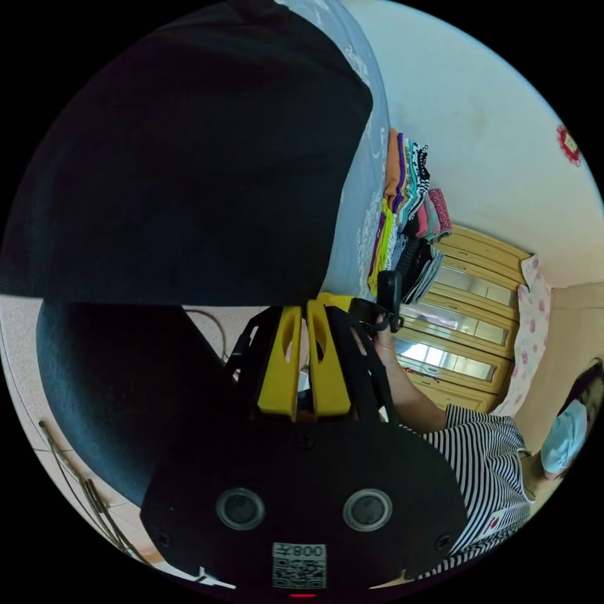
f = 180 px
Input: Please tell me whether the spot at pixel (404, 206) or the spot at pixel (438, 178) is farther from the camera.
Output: spot at pixel (438, 178)
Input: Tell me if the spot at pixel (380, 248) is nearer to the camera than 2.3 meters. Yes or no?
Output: Yes.
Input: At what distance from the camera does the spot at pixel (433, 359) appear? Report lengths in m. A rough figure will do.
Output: 2.1
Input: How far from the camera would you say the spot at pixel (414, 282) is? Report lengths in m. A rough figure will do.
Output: 1.4
